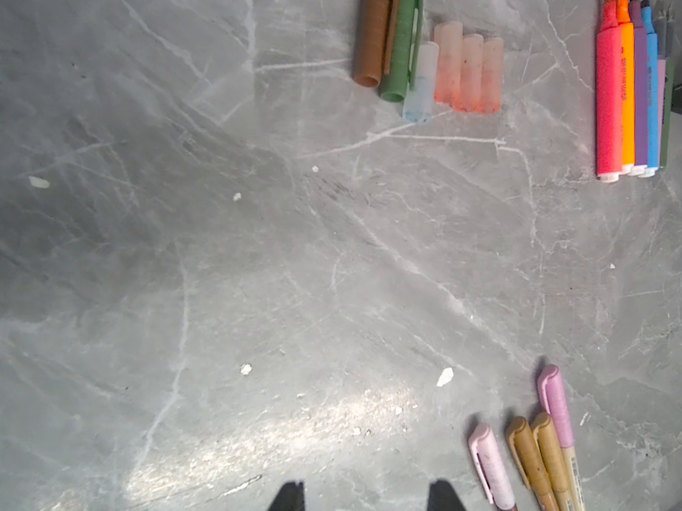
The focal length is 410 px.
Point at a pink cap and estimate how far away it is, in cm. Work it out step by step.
Position in the image: (484, 447)
Opposite edges: (477, 426), (504, 510)
Apparent size = √((504 − 477)² + (510 − 426)²) = 88 px
Physical size ≈ 6.0 cm
Depth = focal length × physical size ÷ apparent size = 410 × 6.0 ÷ 88 = 28.0 cm
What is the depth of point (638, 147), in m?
0.310
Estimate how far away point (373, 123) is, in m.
0.215
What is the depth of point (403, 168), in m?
0.226
